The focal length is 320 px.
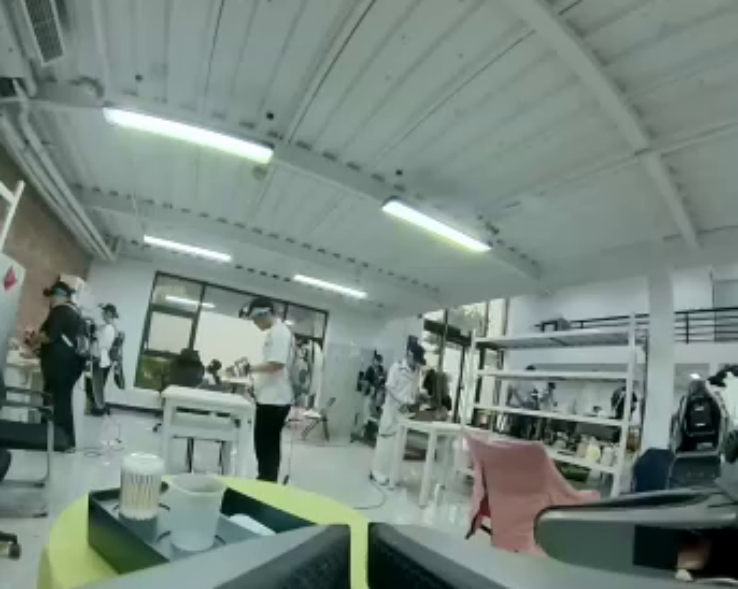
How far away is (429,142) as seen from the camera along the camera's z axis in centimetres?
273.9

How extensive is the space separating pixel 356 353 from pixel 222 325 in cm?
236.7

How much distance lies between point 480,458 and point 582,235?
3096mm

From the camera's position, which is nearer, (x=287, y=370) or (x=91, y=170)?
(x=287, y=370)

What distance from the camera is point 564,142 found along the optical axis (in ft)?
7.828

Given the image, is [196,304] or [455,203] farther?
[196,304]

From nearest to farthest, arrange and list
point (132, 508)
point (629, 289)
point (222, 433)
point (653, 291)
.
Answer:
point (132, 508), point (222, 433), point (653, 291), point (629, 289)

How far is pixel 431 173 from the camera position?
3.108 meters

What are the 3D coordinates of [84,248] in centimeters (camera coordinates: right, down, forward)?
(-483.7, -103.3, 464.2)

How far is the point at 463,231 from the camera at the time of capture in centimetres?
323.4

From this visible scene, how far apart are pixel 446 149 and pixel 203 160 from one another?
242.8cm

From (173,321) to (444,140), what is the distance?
486.2 centimetres

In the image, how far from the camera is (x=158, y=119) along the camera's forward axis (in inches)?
80.38

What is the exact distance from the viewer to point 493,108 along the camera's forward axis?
7.454 ft

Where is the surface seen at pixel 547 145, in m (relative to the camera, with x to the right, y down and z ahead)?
(1.426, -1.261, 2.464)

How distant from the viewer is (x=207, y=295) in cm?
529.3

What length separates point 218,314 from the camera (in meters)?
5.310

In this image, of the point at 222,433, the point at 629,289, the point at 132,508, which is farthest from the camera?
the point at 629,289

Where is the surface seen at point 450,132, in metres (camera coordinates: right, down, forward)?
(0.653, -1.332, 2.585)

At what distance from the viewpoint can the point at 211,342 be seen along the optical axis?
5.181 meters

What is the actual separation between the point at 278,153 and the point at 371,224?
5.606 ft

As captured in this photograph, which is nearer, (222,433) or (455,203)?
(222,433)

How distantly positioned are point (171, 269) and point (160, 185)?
193.6cm
